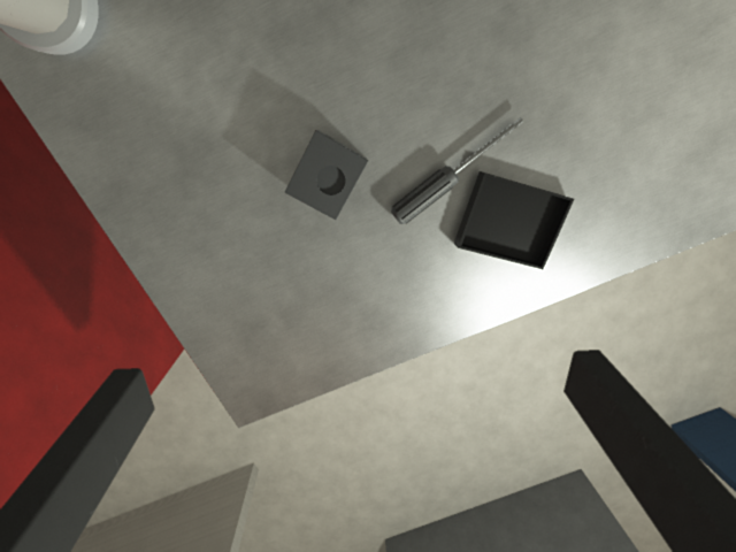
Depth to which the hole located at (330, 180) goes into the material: 0.5 cm
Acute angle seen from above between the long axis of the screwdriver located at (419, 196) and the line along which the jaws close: 37 deg
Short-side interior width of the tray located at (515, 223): 7.9 cm
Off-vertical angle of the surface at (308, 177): 90 deg
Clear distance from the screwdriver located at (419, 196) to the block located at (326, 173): 4.8 cm
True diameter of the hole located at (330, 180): 2.8 cm
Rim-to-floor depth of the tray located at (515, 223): 1.6 cm
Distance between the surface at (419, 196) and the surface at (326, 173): 10.0 cm
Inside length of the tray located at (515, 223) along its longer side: 9.9 cm
